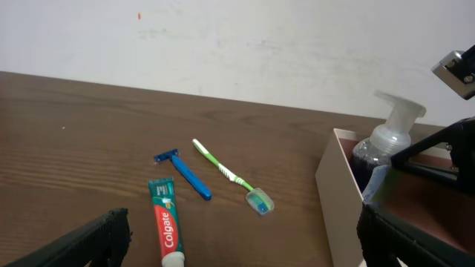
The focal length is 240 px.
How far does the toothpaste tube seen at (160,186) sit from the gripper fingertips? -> The separation between the fingertips and the toothpaste tube seen at (160,186) measures 249 mm.
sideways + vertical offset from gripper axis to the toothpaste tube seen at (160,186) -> Aligning the claw with the toothpaste tube seen at (160,186) in gripper coordinates takes 104 mm to the left and 130 mm down.
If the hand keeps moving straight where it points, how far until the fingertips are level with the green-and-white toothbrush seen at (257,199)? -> Along the tool axis, the green-and-white toothbrush seen at (257,199) sits beyond the tool tip by 179 mm.
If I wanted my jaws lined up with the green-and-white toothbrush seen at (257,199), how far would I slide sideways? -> Centering the tool tip on the green-and-white toothbrush seen at (257,199) calls for a sideways translation of 24 mm to the right.
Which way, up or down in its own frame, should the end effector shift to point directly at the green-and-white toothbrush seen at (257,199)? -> In the gripper frame, the vertical direction toward the green-and-white toothbrush seen at (257,199) is down.
